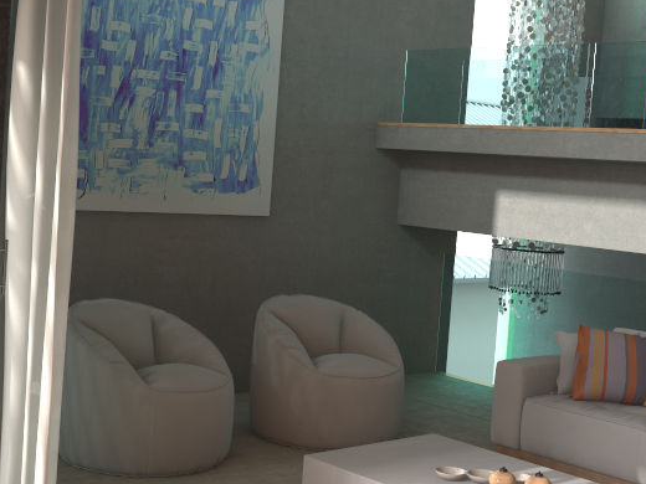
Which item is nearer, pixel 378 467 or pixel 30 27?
pixel 30 27

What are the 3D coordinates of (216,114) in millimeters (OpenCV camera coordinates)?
(-698, -840, 7238)

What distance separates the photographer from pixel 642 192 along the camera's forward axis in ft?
22.7

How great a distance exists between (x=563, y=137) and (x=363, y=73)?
177 cm

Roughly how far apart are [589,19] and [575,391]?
4926 mm

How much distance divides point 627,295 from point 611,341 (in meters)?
1.48

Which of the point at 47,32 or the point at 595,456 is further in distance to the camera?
the point at 595,456

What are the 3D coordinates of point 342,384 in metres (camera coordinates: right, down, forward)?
(0.11, 0.80, 6.19)

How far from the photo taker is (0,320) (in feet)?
14.1

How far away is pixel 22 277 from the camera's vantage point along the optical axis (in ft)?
13.7

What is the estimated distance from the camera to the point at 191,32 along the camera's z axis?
7.05 meters

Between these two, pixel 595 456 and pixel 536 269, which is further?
pixel 536 269

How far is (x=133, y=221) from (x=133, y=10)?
1307 millimetres

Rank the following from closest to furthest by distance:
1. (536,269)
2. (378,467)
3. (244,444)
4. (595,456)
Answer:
(378,467), (595,456), (244,444), (536,269)

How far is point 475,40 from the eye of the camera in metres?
9.12

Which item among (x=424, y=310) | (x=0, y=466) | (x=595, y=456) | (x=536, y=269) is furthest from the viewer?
(x=424, y=310)

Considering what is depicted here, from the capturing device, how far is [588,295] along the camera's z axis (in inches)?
307

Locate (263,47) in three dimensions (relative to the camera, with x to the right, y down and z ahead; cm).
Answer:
(-40, -132, 744)

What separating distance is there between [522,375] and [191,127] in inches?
105

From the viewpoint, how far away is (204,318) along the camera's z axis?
7.38m

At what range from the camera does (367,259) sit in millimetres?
8344

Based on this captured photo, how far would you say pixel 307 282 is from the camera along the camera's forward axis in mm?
7959

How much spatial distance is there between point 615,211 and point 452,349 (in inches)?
85.7
